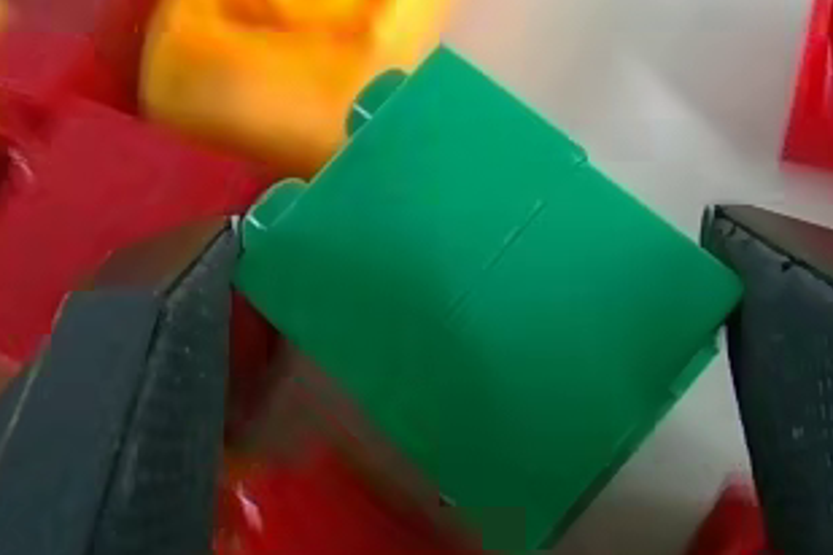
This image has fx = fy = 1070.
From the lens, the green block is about 9.7 cm away.
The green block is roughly 3.9 cm across.
